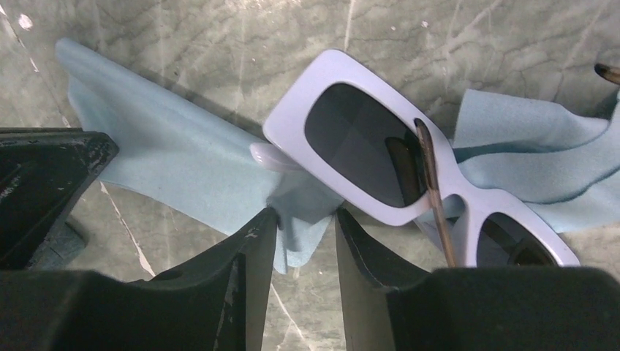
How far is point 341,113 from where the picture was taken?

It's roughly 12.5 centimetres from the lens.

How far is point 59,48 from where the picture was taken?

It's roughly 13.3 centimetres from the lens.

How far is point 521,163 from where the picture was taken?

It's roughly 10.8 centimetres from the lens.

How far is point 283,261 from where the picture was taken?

It's roughly 17.0 centimetres from the lens.

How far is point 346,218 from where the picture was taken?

It's roughly 12.7 centimetres from the lens.

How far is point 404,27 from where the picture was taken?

It's roughly 11.0 centimetres from the lens.

